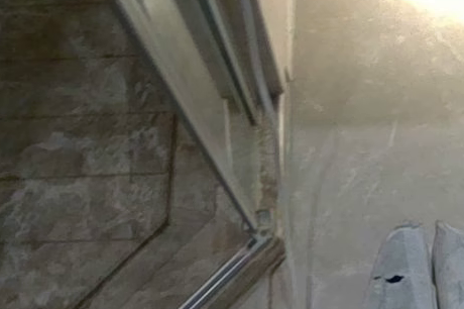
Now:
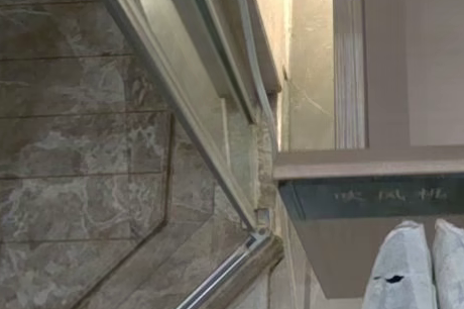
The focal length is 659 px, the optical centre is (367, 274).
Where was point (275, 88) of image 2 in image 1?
[278, 90]
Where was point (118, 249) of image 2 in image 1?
[120, 250]
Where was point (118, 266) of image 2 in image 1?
[120, 266]
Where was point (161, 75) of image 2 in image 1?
[164, 76]
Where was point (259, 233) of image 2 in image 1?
[261, 235]
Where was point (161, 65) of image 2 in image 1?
[164, 66]
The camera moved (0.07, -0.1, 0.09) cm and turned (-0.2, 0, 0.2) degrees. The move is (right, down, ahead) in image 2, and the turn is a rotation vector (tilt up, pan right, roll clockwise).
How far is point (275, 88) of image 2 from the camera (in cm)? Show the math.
Same point in image 1: (278, 90)
Lens distortion: small
With the camera's turn undone = (278, 90) rotated by (0.2, 0, -0.2) degrees = (277, 88)
Parallax in x = 277 − 275 = 2 px, too small to triangulate
Depth ≈ 67.7 cm
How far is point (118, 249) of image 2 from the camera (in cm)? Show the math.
Same point in image 1: (120, 250)
Lens distortion: small
With the camera's turn undone = (120, 250) rotated by (0.2, 0, -0.2) degrees = (120, 249)
Parallax in x = 120 − 118 = 2 px, too small to triangulate
Depth ≈ 66.4 cm
